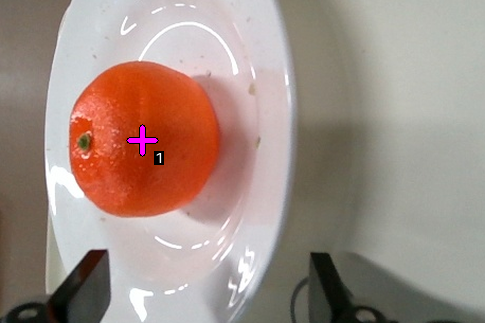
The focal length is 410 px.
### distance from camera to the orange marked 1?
160 millimeters.

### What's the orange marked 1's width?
66 millimeters.

